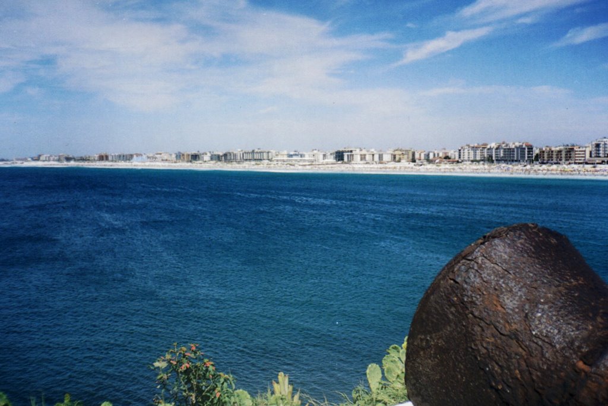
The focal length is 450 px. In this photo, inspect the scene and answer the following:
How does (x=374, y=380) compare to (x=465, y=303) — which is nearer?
(x=465, y=303)

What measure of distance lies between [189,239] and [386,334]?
807 inches

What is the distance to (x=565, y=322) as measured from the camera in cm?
221

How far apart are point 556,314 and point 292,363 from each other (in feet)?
38.0

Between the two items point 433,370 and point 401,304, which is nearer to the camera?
point 433,370

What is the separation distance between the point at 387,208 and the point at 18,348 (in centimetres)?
4255

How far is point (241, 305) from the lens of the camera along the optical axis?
58.9 feet

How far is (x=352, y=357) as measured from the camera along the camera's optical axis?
1331 cm

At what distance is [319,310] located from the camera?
17562mm

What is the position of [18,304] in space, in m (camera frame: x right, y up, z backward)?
(-11.71, -4.15, -18.42)

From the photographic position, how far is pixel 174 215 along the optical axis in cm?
4662

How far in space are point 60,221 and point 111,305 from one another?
27.9 m

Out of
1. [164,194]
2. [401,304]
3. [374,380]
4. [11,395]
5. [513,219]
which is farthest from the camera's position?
[164,194]

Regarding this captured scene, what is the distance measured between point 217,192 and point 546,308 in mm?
76678

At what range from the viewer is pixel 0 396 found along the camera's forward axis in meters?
3.82

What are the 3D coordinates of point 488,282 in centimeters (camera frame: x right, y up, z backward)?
(98, -42, -238)

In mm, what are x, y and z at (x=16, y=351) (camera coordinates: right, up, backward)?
(-9068, -4688, -14148)

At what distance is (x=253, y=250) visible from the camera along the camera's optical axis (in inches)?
1130

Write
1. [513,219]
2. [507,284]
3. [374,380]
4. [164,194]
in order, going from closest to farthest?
1. [507,284]
2. [374,380]
3. [513,219]
4. [164,194]

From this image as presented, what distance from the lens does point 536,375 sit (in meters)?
2.18

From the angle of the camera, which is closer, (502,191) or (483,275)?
(483,275)

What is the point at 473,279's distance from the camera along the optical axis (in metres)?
2.41

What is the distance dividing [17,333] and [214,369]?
45.1 ft
